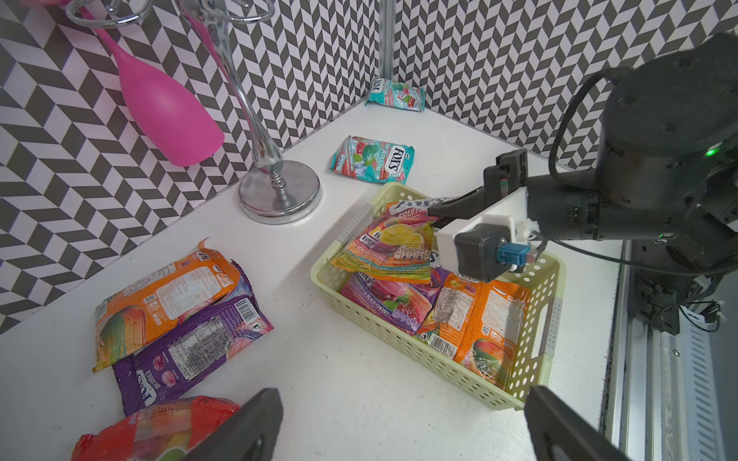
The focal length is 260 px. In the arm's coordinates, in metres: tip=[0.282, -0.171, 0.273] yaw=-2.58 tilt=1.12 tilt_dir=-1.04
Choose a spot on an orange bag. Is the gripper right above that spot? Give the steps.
Orange bag: at (160, 301)
Going straight down, the gripper lands at: (379, 435)
Gap right in the image ≈ -0.279 m
Gap up in the image ≈ 0.129 m
Image right, in the arm's axes = (cos(yaw), sin(yaw)) = (cos(-2.58), sin(-2.58)) = (-0.846, -0.533)
Image up, in the arm's axes = (-sin(yaw), cos(yaw)) = (0.533, -0.846)
Move = gap right × image right + gap up × image up = -0.279 × (-0.846, -0.533) + 0.129 × (0.533, -0.846) = (0.305, 0.040) m
Goal = tip + move = (0.282, -0.171) + (0.305, 0.040) = (0.587, -0.131) m
Length of the move = √(0.305² + 0.040²) = 0.308 m
Lined up (within 0.02 m)? 0.308 ≥ 0.02, so no
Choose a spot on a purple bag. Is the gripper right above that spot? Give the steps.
Purple bag: at (157, 373)
Going straight down, the gripper lands at: (379, 435)
Gap right in the image ≈ -0.264 m
Gap up in the image ≈ 0.057 m
Image right, in the arm's axes = (cos(yaw), sin(yaw)) = (cos(-2.58), sin(-2.58)) = (-0.846, -0.533)
Image up, in the arm's axes = (-sin(yaw), cos(yaw)) = (0.533, -0.846)
Move = gap right × image right + gap up × image up = -0.264 × (-0.846, -0.533) + 0.057 × (0.533, -0.846) = (0.254, 0.092) m
Goal = tip + move = (0.282, -0.171) + (0.254, 0.092) = (0.536, -0.079) m
Length of the move = √(0.254² + 0.092²) = 0.270 m
Lined up (within 0.02 m)? 0.270 ≥ 0.02, so no
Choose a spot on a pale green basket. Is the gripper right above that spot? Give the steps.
Pale green basket: at (544, 277)
Going straight down, the gripper lands at: (379, 435)
Gap right in the image ≈ 0.238 m
Gap up in the image ≈ 0.177 m
Image right, in the arm's axes = (cos(yaw), sin(yaw)) = (cos(-2.58), sin(-2.58)) = (-0.846, -0.533)
Image up, in the arm's axes = (-sin(yaw), cos(yaw)) = (0.533, -0.846)
Move = gap right × image right + gap up × image up = 0.238 × (-0.846, -0.533) + 0.177 × (0.533, -0.846) = (-0.107, -0.277) m
Goal = tip + move = (0.282, -0.171) + (-0.107, -0.277) = (0.175, -0.448) m
Length of the move = √((-0.107)² + (-0.277)²) = 0.297 m
Lined up (within 0.02 m)? 0.297 ≥ 0.02, so no
